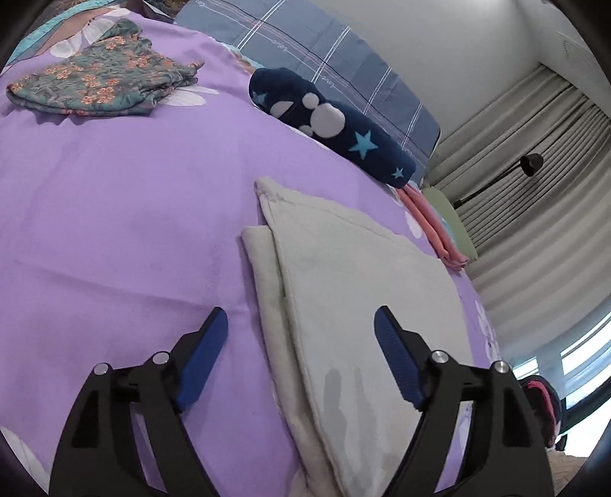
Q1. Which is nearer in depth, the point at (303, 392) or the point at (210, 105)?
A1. the point at (303, 392)

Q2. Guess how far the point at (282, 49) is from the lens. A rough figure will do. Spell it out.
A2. six hundred sixteen millimetres

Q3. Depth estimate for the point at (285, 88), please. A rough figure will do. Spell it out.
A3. three hundred thirty-two millimetres

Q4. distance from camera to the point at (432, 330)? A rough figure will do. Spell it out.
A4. two hundred forty-eight millimetres

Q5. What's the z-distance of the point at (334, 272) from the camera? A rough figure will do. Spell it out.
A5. one hundred eighty-two millimetres

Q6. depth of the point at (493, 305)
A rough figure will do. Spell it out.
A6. one thousand millimetres

